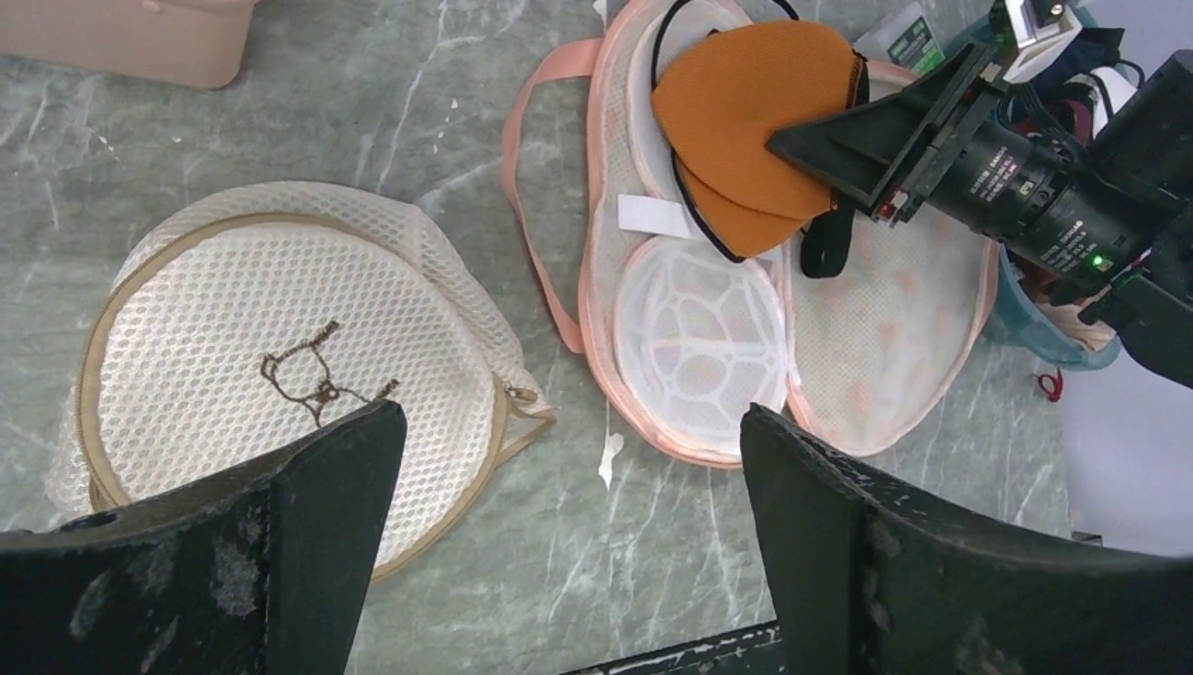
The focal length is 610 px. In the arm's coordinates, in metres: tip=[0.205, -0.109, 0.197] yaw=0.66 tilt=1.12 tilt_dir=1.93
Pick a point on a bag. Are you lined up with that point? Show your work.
Bag: at (300, 305)
Spot straight below the gripper: (389, 420)
Offset right in the picture ~ -0.048 m
Offset up in the picture ~ 0.049 m
Picture right, in the arm's axes = (cos(yaw), sin(yaw)) = (cos(0.66), sin(0.66)) = (0.790, 0.613)
Picture up, in the arm's axes = (-sin(yaw), cos(yaw)) = (-0.613, 0.790)
Move = offset right * picture right + offset up * picture up = -0.048 * (0.790, 0.613) + 0.049 * (-0.613, 0.790) = (-0.068, 0.009) m
Goal = tip + move = (0.205, -0.109) + (-0.068, 0.009) = (0.137, -0.100) m
Distance to move = sqrt((-0.068)**2 + 0.009**2) = 0.069 m
Lined up (within 0.02 m)? 0.069 >= 0.02, so no
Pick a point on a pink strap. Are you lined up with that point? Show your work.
Pink strap: at (569, 62)
Spot straight below the gripper: (389, 420)
Offset right in the picture ~ 0.090 m
Offset up in the picture ~ 0.222 m
Picture right, in the arm's axes = (cos(yaw), sin(yaw)) = (cos(0.66), sin(0.66)) = (0.790, 0.613)
Picture up, in the arm's axes = (-sin(yaw), cos(yaw)) = (-0.613, 0.790)
Move = offset right * picture right + offset up * picture up = 0.090 * (0.790, 0.613) + 0.222 * (-0.613, 0.790) = (-0.065, 0.231) m
Goal = tip + move = (0.205, -0.109) + (-0.065, 0.231) = (0.140, 0.122) m
Distance to move = sqrt((-0.065)**2 + 0.231**2) = 0.240 m
Lined up (within 0.02 m)? 0.240 >= 0.02, so no
